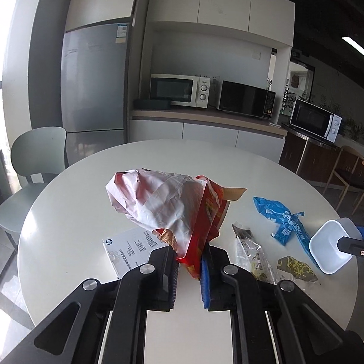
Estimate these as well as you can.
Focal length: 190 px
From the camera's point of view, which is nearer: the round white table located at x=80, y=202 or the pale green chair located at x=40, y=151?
The round white table is the nearer one.
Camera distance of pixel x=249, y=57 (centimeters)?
Looks like 137.6 cm.
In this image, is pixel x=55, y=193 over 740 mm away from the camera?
no
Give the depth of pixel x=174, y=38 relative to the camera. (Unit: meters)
Close to 1.312 m.
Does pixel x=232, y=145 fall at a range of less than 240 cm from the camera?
yes
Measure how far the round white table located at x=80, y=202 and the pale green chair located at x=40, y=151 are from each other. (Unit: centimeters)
Close to 75.1 cm.
